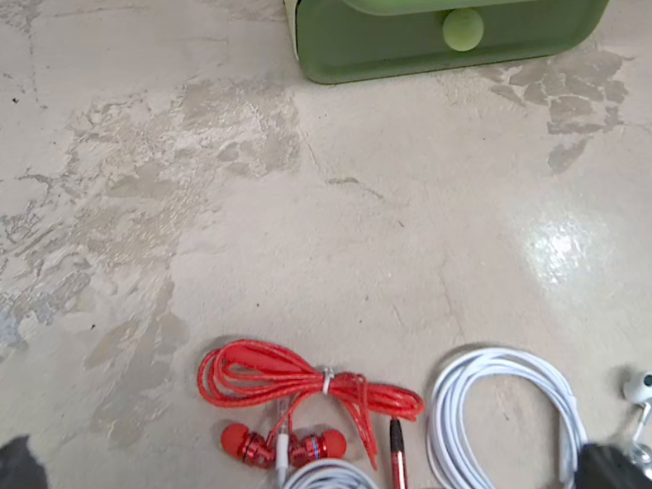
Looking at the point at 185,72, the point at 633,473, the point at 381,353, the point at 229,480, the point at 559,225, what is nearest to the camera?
the point at 633,473

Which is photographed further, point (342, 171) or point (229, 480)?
point (342, 171)

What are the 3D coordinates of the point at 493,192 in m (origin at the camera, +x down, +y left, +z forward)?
(-0.029, -0.093, 0.311)

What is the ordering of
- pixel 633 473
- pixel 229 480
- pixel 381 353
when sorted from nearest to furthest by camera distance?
pixel 633 473
pixel 229 480
pixel 381 353

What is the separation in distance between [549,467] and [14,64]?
382 millimetres

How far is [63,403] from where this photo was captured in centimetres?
25.5

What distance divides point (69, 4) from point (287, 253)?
264 millimetres

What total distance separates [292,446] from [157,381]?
67 millimetres

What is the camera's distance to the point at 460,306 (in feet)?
0.919

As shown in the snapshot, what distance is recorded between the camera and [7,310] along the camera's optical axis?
0.903 ft

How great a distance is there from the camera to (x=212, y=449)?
0.248 m

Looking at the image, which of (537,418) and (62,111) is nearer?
(537,418)

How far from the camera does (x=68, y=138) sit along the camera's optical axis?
32.9cm

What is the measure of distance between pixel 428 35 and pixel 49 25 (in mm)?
271

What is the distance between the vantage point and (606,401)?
26.0 centimetres

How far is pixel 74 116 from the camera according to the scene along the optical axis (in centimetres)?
33.7

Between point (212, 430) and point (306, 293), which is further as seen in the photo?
point (306, 293)

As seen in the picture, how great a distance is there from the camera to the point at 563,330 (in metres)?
0.275

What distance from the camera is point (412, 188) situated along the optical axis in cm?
31.3

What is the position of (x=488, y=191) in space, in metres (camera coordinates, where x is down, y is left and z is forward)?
(-0.030, -0.090, 0.312)

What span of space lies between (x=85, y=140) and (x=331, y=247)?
0.538ft

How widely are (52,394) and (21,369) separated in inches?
0.79

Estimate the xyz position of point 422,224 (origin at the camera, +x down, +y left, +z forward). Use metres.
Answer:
(-0.012, -0.051, 0.301)
